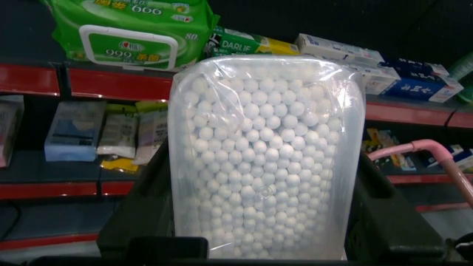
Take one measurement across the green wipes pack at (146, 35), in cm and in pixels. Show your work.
Real span: about 22.4 cm
Edges: (53, 35), (209, 35)
Span in pixels = 209 - 53 = 156 px
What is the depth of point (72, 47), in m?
0.318
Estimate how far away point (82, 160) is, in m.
0.666
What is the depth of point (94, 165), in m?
0.671
